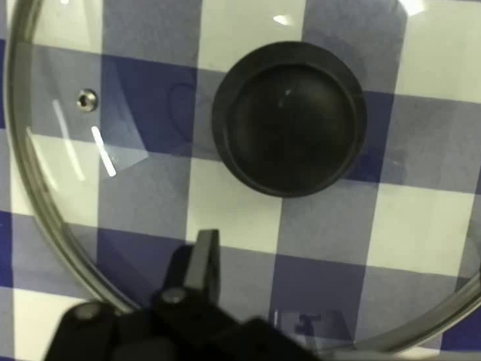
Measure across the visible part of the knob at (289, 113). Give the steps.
Real span ≈ 5.8 cm
Opposite edges: (289, 41), (289, 197)
Span in pixels = 197 - 41 = 156 px
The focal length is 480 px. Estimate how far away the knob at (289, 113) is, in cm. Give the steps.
Depth = focal length * real span / span in pixels = 480 * 5.8 / 156 = 17.8 cm
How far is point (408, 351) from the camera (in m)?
0.244
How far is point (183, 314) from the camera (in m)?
0.109
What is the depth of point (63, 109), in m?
0.223
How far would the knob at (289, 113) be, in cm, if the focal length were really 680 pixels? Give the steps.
Depth = focal length * real span / span in pixels = 680 * 5.8 / 156 = 25.3 cm
